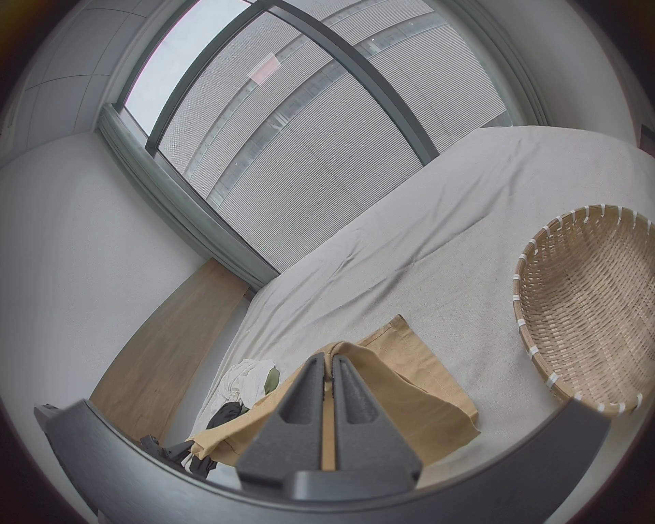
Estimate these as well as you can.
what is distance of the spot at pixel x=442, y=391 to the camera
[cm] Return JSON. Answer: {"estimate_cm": 17.8}
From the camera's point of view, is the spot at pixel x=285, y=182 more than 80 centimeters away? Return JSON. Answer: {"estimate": true}
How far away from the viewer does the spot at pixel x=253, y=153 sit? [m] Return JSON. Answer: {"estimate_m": 1.017}
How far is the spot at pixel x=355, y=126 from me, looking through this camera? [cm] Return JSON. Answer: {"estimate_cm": 90.5}
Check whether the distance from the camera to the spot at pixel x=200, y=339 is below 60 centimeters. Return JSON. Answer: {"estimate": false}
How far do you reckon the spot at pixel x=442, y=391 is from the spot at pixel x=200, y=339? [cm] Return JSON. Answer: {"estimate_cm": 116.8}
